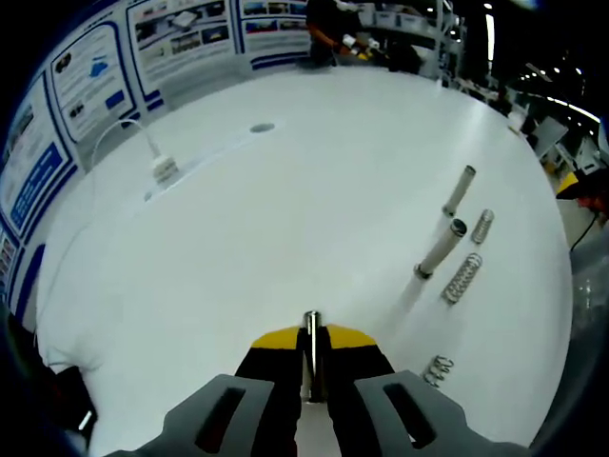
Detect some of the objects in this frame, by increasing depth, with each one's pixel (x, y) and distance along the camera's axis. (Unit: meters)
metal cylinder: [313, 382]; 0.092 m
metal cylinder: [458, 228]; 0.092 m
metal spring: [438, 369]; 0.093 m
metal spring: [467, 271]; 0.128 m
metal cylinder: [449, 208]; 0.167 m
white power adapter: [164, 168]; 0.200 m

